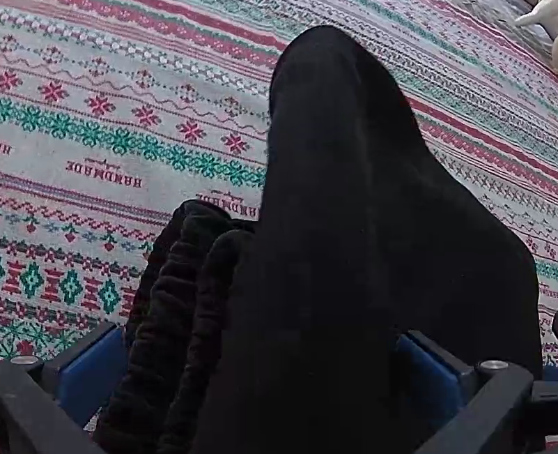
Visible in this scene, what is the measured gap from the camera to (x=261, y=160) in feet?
1.004

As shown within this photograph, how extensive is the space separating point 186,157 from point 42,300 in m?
0.116

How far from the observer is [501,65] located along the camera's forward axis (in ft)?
2.120

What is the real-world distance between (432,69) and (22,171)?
42.6 cm

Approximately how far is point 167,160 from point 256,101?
90 mm

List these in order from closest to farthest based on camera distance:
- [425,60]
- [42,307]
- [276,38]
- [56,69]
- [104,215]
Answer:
[42,307] → [104,215] → [56,69] → [276,38] → [425,60]

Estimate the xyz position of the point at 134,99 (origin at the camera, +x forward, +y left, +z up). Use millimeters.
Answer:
(285, 83, 73)

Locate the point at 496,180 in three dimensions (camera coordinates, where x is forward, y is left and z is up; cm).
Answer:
(44.3, -19.8, 4.2)

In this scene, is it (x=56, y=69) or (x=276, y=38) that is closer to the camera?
(x=56, y=69)

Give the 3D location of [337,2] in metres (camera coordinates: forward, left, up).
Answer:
(0.493, -0.061, 0.227)

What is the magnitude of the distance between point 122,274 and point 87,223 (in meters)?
0.029

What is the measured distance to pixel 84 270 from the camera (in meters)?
0.215

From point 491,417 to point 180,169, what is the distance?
8.88 inches

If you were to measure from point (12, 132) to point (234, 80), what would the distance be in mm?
155

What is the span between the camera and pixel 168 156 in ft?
0.903

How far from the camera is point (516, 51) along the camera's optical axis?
2.364 feet

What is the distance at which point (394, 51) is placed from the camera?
489mm

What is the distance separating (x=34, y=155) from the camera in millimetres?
233

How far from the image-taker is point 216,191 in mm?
277

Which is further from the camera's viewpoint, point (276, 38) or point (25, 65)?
point (276, 38)

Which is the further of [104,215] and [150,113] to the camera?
[150,113]

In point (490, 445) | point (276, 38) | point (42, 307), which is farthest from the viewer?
point (276, 38)

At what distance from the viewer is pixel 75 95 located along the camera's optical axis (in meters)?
0.267
